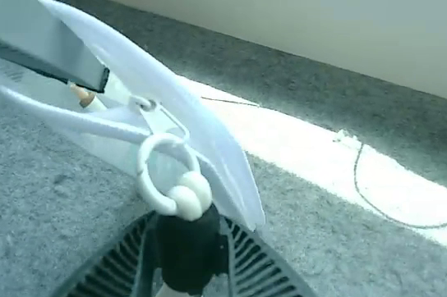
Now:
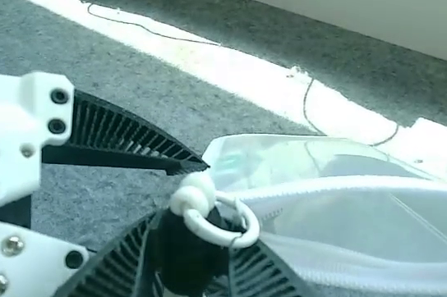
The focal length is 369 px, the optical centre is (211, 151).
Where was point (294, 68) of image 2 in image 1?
[341, 131]
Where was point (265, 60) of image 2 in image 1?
[308, 122]
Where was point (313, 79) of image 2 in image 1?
[363, 143]
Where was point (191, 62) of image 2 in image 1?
[228, 126]
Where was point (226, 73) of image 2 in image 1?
[266, 138]
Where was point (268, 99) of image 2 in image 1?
[313, 168]
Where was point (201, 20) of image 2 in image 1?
[238, 77]
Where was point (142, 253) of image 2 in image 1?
on the gripper
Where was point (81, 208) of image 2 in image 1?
out of view
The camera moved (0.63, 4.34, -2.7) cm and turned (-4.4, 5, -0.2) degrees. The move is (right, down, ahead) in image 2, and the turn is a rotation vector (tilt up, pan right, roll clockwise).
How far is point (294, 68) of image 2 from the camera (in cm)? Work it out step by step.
Match in image 1: (341, 131)
Lens distortion: small
With the camera's turn undone = (341, 131) rotated by (4.4, -5, 0.2) degrees = (307, 104)
Disparity in y = 104 − 68 = 36 px
Pixels from centre = 104 − 151 = -47 px
Depth = (focal length × move down − pixels from centre × move ahead) ÷ disparity = (369 × 4.34 − (-47) × (-2.7)) ÷ 36 = (1601.46 − 126.9) ÷ 36 = 1474.56 ÷ 36 = 41.0 cm
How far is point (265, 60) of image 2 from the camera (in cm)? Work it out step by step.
Match in image 1: (308, 122)
Lens distortion: small
With the camera's turn undone = (308, 122) rotated by (4.4, -5, 0.2) degrees = (275, 94)
Disparity in y = 94 − 60 = 34 px
Pixels from centre = 94 − 151 = -57 px
Depth = (focal length × move down − pixels from centre × move ahead) ÷ disparity = (369 × 4.34 − (-57) × (-2.7)) ÷ 34 = (1601.46 − 153.9) ÷ 34 = 1447.56 ÷ 34 = 42.6 cm
